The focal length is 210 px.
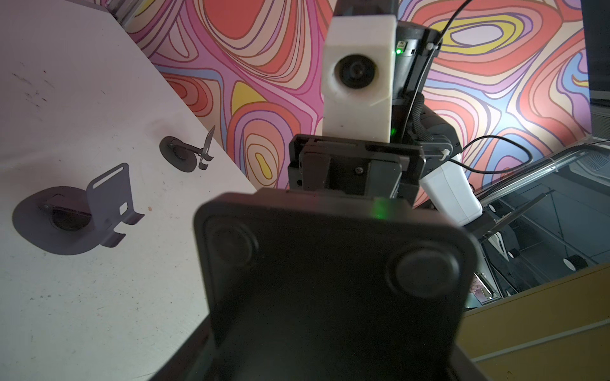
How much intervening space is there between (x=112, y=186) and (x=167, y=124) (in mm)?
296

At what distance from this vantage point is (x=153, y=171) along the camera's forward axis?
400 millimetres

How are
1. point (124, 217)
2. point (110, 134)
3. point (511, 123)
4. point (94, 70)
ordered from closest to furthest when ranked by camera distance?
point (124, 217) < point (110, 134) < point (94, 70) < point (511, 123)

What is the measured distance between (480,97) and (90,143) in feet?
2.912

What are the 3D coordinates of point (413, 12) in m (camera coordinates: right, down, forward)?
(0.266, -0.406, 0.528)

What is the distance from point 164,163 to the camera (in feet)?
1.414

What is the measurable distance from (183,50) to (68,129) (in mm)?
394

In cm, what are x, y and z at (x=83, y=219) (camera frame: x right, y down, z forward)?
(-28.5, 3.9, 27.2)

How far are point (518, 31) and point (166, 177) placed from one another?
886 mm

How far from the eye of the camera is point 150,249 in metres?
0.329

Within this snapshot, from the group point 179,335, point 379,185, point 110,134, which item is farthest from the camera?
point 110,134

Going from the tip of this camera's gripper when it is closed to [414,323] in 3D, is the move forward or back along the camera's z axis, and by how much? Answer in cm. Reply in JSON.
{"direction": "back", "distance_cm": 3.7}

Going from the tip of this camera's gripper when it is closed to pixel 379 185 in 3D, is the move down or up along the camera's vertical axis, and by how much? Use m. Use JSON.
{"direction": "up", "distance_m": 0.052}

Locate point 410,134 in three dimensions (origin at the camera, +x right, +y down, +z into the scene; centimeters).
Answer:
(11.1, -5.3, 22.6)

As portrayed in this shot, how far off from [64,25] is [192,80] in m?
0.259

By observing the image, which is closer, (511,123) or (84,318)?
(84,318)

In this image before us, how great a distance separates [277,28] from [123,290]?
2.003 ft

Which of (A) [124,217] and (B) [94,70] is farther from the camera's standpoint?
(B) [94,70]

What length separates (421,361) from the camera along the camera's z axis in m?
0.061

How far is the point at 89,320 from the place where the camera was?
0.780ft

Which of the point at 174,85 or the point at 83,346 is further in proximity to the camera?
the point at 174,85

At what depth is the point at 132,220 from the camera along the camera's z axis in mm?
290

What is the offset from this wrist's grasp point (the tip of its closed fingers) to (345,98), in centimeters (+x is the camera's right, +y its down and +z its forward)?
(2.3, -9.8, 2.7)

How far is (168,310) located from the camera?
12.15 inches

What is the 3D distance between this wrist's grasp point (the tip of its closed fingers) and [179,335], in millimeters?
315

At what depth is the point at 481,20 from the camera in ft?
1.727

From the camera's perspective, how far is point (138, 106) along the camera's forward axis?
44.5 cm
